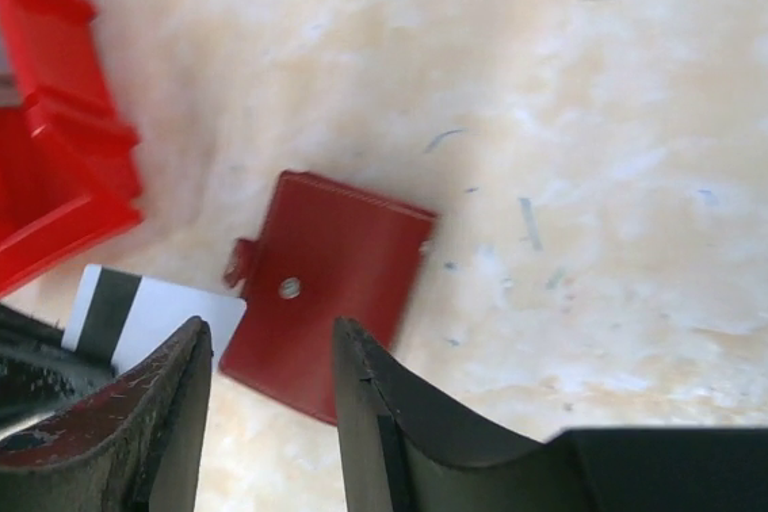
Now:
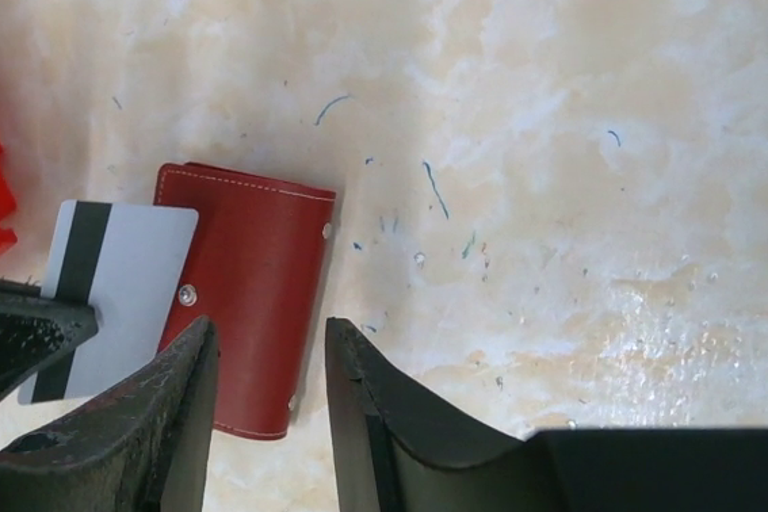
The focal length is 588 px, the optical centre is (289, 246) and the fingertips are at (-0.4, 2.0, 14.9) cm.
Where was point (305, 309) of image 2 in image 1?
[395, 314]
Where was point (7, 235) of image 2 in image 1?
[134, 215]
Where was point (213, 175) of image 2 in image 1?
[327, 185]
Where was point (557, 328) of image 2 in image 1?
[631, 365]
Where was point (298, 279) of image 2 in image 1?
[391, 287]
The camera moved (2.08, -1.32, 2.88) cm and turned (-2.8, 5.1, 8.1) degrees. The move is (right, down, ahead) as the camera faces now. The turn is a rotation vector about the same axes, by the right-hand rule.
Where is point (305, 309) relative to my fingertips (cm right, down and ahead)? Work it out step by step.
Match in image 1: (395, 314)
Lens distortion: small
Corrected for the turn = (395, 314) rotated by (2.8, -5.1, -8.1) degrees = (348, 273)
Parallax in x = 348 - 305 = 43 px
Pixels from centre = 348 - 289 = 59 px
Depth = (focal length · move right - pixels from centre · move ahead) / parallax = (588 · 2.08 - 59 · 2.88) / 43 = (1223.04 - 169.92) / 43 = 1053.12 / 43 = 24.5 cm
Right of the camera = (x - centre x) · depth / focal length = (305 - 289) · 24.5 / 588 = 0.7 cm
Down from the camera = (y - centre y) · depth / focal length = (309 - 246) · 24.5 / 588 = 2.6 cm
Offset = (right, down, depth) - fingertips = (0.7, 2.6, 24.5) - (-0.4, 2.0, 14.9) = (1.1, 0.6, 9.6) cm
Between the fingers? no
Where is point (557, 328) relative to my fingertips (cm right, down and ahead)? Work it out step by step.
Match in image 1: (631, 365)
Lens distortion: small
Corrected for the turn = (631, 365) rotated by (2.8, -5.1, -8.1) degrees = (573, 288)
Parallax in y = 288 - 328 = -40 px
Pixels from centre = 288 - 246 = 42 px
Depth = (focal length · move down - pixels from centre · move ahead) / parallax = (588 · (-1.32) - 42 · 2.88) / (-40) = (-776.16 - 120.96) / (-40) = -897.12 / (-40) = 22.4 cm
Right of the camera = (x - centre x) · depth / focal length = (557 - 289) · 22.4 / 588 = 10.2 cm
Down from the camera = (y - centre y) · depth / focal length = (328 - 246) · 22.4 / 588 = 3.1 cm
Offset = (right, down, depth) - fingertips = (10.2, 3.1, 22.4) - (-0.4, 2.0, 14.9) = (10.6, 1.1, 7.5) cm
Between the fingers? no
